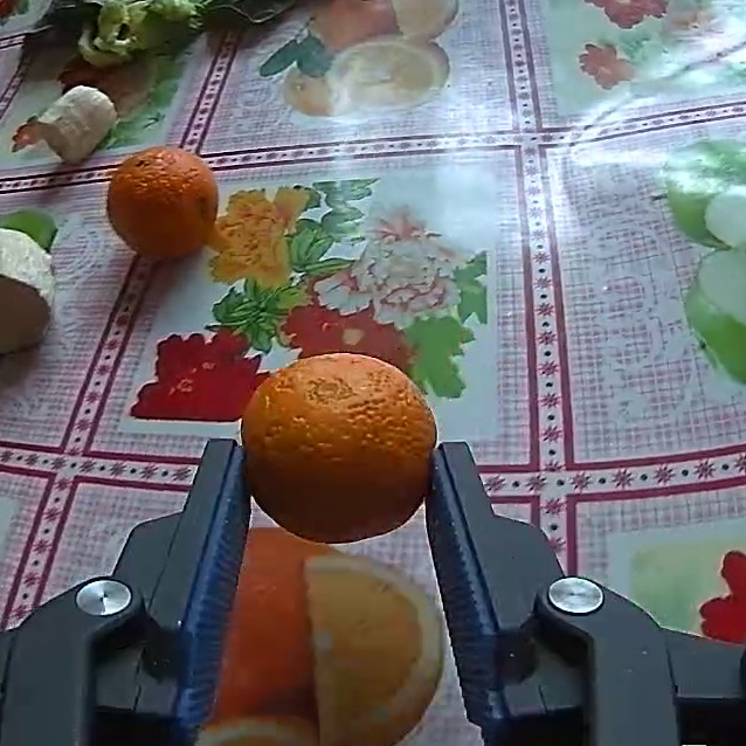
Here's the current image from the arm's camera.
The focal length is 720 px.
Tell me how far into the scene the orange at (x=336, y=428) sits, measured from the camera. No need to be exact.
around 4 in
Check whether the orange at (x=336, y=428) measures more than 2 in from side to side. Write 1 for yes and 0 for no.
0
